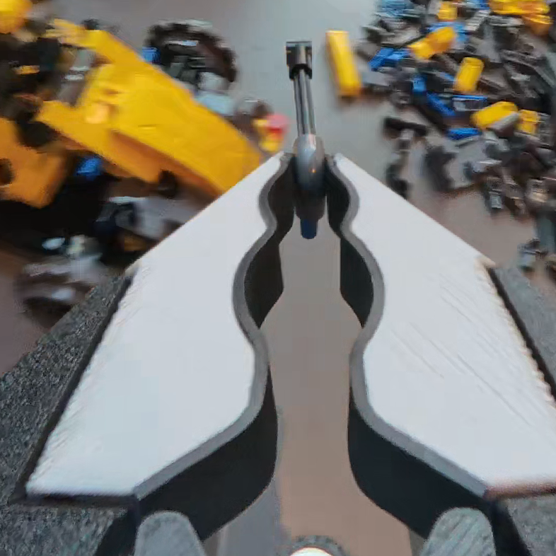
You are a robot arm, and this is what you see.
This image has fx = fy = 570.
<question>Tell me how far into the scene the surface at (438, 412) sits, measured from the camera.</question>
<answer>About 73mm</answer>
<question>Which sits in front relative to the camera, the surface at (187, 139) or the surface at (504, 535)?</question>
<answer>The surface at (504, 535)</answer>
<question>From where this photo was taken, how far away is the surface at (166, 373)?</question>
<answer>About 80mm</answer>
